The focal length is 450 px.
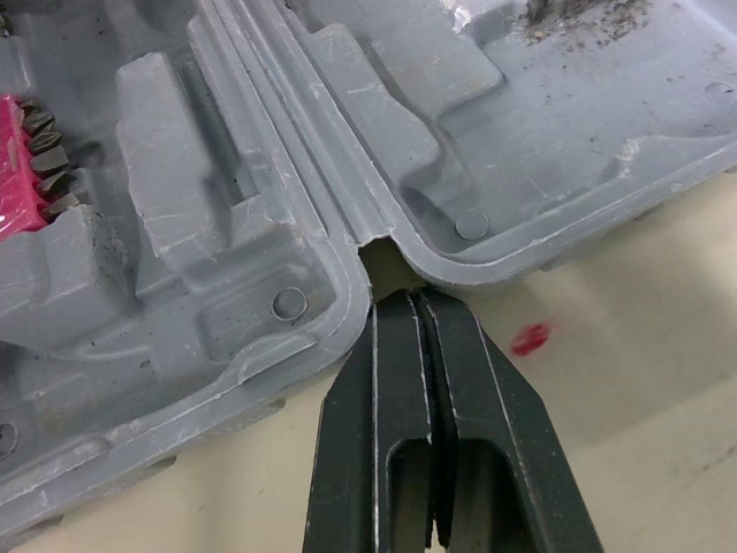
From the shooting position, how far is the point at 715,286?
10.8cm

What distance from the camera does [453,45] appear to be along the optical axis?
12.4 cm

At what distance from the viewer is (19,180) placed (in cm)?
11.9

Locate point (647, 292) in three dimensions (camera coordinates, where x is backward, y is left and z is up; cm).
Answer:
(-10.9, -6.8, -0.4)

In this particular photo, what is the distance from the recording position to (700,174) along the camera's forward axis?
3.19 inches

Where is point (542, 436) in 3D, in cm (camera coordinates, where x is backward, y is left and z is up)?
(-5.8, -2.2, -2.0)

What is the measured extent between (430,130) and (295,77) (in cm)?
3.6

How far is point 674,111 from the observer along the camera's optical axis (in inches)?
4.31

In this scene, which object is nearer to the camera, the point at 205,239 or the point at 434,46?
the point at 205,239

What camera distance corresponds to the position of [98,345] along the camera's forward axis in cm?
10.9

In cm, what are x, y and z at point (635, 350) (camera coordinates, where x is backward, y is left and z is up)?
(-10.5, -6.2, -1.7)

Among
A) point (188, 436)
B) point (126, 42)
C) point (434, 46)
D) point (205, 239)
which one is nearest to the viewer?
point (188, 436)

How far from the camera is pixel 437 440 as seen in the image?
60mm

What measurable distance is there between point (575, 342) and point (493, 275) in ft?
0.14

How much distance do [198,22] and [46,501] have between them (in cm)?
12.4

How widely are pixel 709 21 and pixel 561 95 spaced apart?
44 mm

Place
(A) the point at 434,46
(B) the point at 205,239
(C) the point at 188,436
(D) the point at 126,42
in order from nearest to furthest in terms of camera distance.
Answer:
1. (C) the point at 188,436
2. (B) the point at 205,239
3. (A) the point at 434,46
4. (D) the point at 126,42

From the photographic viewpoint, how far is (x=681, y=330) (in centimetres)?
10.6

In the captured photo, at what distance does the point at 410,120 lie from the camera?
0.11 m

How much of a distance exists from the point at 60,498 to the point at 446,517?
0.224 ft

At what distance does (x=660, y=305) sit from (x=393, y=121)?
0.256 ft

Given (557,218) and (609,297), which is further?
(609,297)

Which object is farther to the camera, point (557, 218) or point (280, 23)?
point (280, 23)
